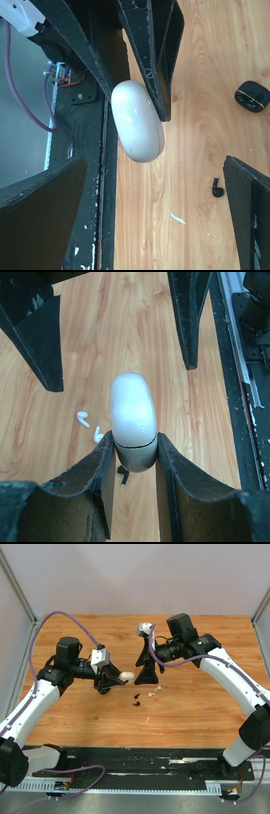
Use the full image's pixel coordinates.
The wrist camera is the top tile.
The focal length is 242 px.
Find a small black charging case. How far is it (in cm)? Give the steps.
Position in the image: (252, 95)
Opposite edges: (240, 86), (266, 106)
Apparent size = sqrt((266 - 240)**2 + (106 - 86)**2) = 33 px
Actual size ~ 5.3 cm
Distance = focal length * actual size / apparent size = 242 * 5.3 / 33 = 38.9 cm
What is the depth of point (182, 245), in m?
0.378
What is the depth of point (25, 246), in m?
0.083
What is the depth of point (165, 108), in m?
0.164
